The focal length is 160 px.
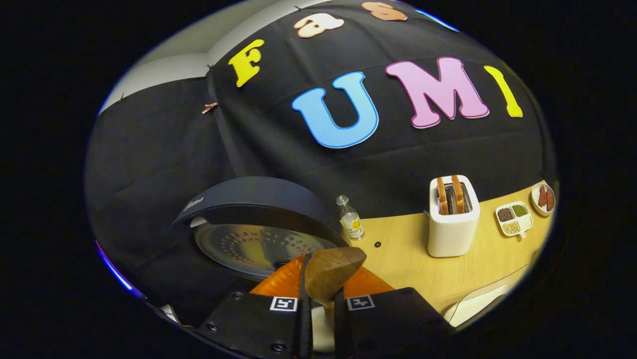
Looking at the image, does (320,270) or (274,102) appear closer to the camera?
(320,270)

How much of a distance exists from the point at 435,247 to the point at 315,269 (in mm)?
388

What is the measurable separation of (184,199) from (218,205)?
0.984m

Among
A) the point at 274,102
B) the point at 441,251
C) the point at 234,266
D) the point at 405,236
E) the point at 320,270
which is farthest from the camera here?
the point at 274,102

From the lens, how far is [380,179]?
57.7 centimetres

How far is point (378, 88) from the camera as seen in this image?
1.415 ft

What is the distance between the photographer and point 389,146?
514 mm

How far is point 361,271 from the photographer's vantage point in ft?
0.313

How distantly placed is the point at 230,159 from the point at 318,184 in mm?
566

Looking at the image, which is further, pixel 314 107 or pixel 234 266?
pixel 314 107

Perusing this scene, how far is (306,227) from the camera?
11.7cm

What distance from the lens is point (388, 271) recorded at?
0.350 metres

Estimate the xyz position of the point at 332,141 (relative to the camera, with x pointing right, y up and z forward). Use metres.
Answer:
(0.046, 0.176, 0.580)

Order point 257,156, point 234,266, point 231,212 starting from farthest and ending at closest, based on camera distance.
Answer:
1. point 257,156
2. point 234,266
3. point 231,212

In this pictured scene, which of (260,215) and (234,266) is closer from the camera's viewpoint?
(260,215)

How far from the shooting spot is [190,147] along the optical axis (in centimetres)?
72.3

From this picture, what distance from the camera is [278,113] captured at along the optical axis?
64.5 centimetres

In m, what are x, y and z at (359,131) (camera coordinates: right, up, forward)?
(0.141, 0.207, 0.530)

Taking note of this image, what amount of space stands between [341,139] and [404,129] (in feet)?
0.778

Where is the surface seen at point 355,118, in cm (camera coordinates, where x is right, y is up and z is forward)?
(12.7, 25.9, 51.7)

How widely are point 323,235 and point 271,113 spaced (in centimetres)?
70.9

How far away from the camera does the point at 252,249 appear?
7.64 inches

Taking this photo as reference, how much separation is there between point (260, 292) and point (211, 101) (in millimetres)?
1074
